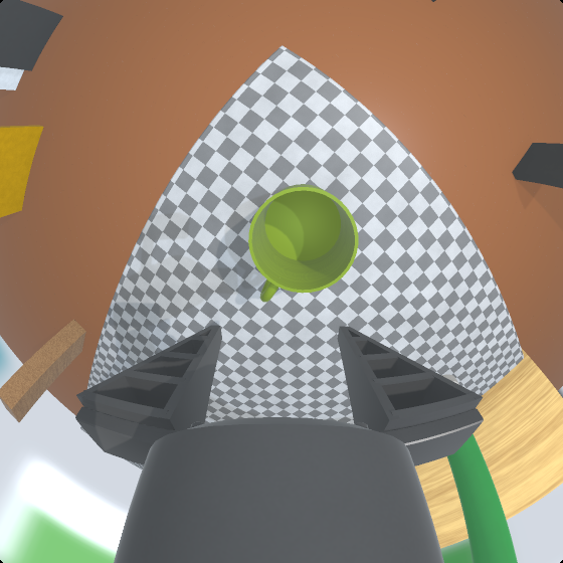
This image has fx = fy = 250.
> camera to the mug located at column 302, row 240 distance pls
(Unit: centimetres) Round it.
28 centimetres
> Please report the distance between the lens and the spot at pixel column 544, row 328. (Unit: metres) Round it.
1.30 metres
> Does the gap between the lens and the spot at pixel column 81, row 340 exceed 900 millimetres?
Yes
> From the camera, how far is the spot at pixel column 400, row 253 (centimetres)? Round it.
28 centimetres
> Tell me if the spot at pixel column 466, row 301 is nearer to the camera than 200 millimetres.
No
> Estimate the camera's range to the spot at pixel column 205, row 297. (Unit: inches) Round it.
13 inches
